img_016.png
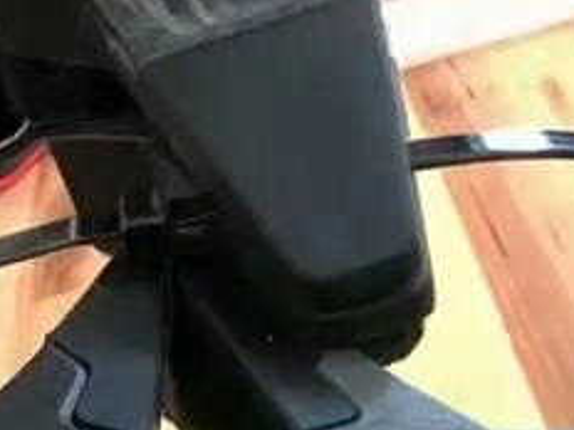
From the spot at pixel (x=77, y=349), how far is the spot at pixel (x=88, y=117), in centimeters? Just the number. 5.1
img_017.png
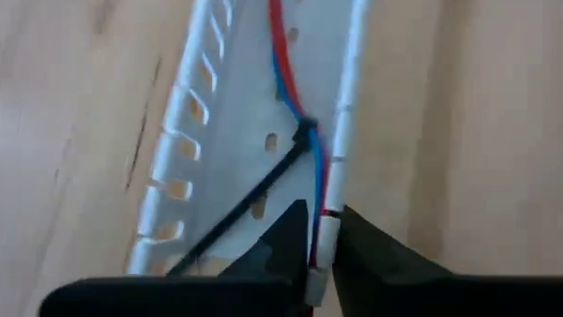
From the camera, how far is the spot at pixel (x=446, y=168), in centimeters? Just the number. 14.5
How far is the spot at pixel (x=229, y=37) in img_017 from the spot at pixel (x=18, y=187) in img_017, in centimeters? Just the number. 11.6
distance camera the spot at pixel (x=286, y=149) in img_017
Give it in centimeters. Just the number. 13.8
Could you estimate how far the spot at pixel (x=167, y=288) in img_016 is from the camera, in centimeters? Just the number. 8.8
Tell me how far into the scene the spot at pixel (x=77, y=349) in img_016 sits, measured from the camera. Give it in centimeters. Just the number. 7.0
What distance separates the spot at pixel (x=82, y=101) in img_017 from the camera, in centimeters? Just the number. 14.4
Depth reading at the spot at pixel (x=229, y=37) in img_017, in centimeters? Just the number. 14.8
